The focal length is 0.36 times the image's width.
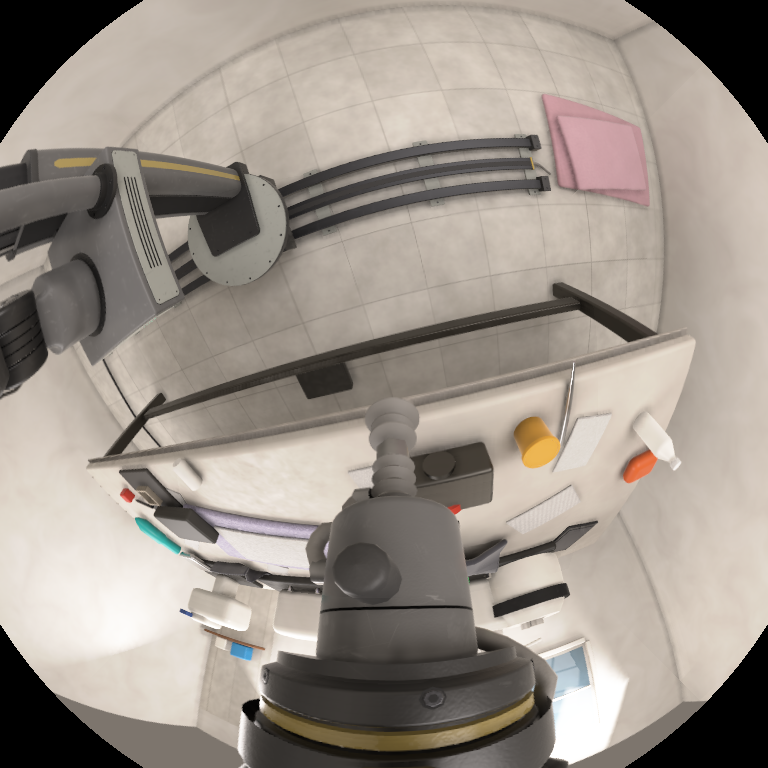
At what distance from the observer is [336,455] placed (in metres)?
0.597

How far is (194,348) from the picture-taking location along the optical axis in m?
1.294

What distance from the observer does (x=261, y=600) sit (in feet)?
6.745

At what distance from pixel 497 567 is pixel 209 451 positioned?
1.121 meters

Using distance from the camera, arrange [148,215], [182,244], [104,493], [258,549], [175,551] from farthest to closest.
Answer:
[104,493]
[175,551]
[182,244]
[258,549]
[148,215]

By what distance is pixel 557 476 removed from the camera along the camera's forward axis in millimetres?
666

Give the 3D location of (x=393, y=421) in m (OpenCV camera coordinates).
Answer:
(0.004, 0.015, 0.107)

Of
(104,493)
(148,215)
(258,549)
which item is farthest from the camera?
(104,493)

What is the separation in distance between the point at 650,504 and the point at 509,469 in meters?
2.154

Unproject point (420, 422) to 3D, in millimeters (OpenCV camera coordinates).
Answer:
(73, 78, 543)

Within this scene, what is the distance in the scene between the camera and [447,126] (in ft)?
2.439

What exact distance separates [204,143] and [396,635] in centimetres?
158.4

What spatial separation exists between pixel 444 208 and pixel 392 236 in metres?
0.254

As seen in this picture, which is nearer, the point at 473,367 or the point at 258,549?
the point at 258,549

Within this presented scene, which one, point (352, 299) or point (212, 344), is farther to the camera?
point (212, 344)

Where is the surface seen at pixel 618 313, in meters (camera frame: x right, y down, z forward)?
(0.849, -0.255, 0.708)

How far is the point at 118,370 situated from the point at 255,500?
1789mm

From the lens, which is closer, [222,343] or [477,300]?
[477,300]

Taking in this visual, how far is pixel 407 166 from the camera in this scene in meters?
0.857

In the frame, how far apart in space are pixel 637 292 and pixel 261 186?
6.464 feet

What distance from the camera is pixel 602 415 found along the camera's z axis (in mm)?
534

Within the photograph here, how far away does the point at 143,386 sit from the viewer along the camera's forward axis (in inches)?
56.60

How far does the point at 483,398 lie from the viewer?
0.528 metres
